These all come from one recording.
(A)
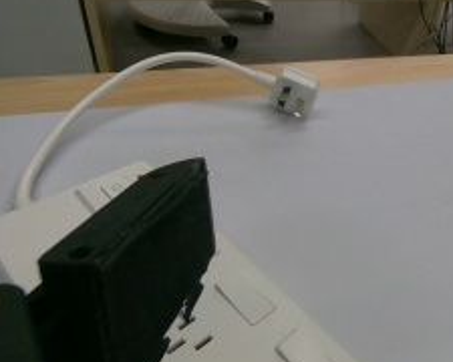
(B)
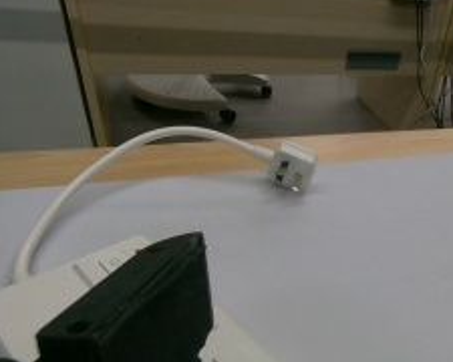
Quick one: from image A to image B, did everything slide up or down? down
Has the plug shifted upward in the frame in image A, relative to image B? yes
